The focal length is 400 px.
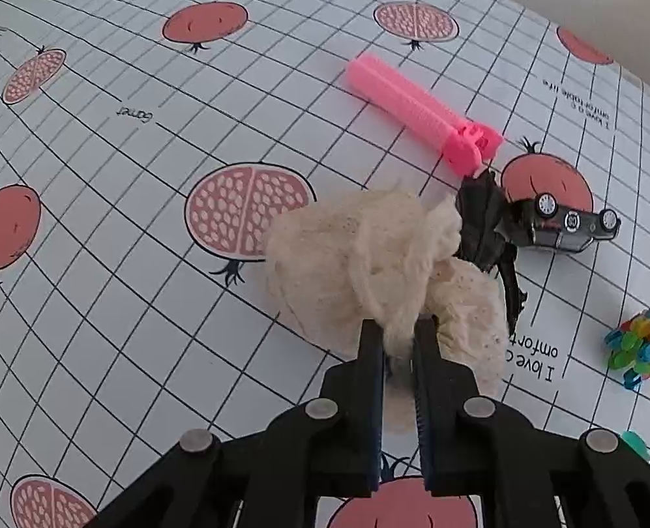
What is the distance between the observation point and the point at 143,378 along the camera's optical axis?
6.11 inches

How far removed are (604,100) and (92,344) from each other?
14.53 inches

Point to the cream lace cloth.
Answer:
(355, 264)

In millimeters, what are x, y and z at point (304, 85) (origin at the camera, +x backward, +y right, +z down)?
(-214, -15, -101)

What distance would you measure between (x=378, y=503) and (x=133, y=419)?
106 mm

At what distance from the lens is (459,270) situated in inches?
4.96

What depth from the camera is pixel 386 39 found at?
23.0 cm

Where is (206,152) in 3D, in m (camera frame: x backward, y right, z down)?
(-0.193, -0.062, -0.055)

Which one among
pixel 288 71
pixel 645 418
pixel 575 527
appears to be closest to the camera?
pixel 575 527

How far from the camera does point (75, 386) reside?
5.83 inches

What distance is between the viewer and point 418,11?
0.247 meters

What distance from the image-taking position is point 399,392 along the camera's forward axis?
121mm

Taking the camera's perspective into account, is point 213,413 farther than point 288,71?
No

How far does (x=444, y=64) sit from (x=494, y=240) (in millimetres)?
133

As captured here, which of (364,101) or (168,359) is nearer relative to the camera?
(168,359)

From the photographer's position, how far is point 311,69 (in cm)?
21.8

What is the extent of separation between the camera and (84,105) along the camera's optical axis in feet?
0.638

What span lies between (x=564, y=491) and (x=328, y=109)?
0.207 m
